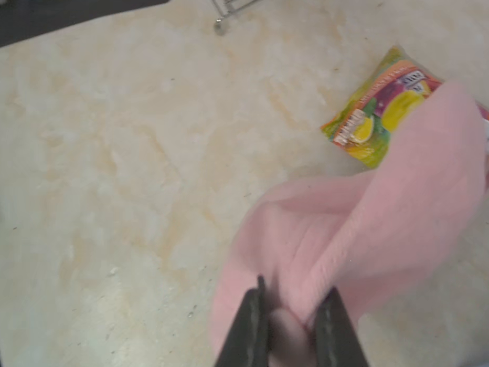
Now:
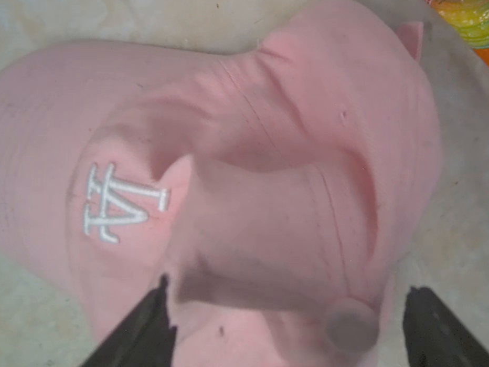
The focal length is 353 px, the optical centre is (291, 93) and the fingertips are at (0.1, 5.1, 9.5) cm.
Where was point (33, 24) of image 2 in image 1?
[124, 189]
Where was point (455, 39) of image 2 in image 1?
[360, 165]
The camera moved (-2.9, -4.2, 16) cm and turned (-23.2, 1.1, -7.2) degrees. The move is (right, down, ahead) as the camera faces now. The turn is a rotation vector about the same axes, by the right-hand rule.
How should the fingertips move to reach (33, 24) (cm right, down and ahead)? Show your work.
In image 1: (124, 189)
Lens distortion: small
Corrected for the turn = (124, 189) rotated by (23.2, -1.1, 7.2) degrees = (116, 22)
Shift in x = 116 - 33 = 83 px
Pixels from centre = 116 - 291 = -175 px
Depth = (focal length * move right - pixels from centre * move ahead) / shift = (353 * (-2.9) - (-175) * 16) / 83 = (-1023.7 - (-2800)) / 83 = 1776.3 / 83 = 21.4 cm
Right of the camera: about -15.7 cm
Down from the camera: about -3.9 cm
From the fingertips = (right, down, depth) - fingertips = (-15.7, -3.9, 21.4) - (0.1, 5.1, 9.5) = (-15.8, -9.0, 11.9) cm
Between the fingers? no
